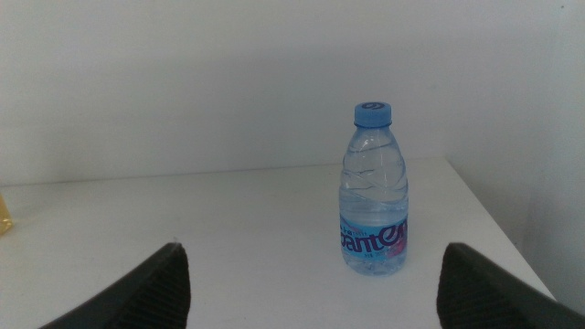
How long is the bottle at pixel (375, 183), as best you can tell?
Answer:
Approx. 16.8 centimeters.
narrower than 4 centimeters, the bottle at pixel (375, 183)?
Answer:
No.
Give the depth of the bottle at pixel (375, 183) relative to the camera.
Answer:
Approx. 36.7 centimeters.
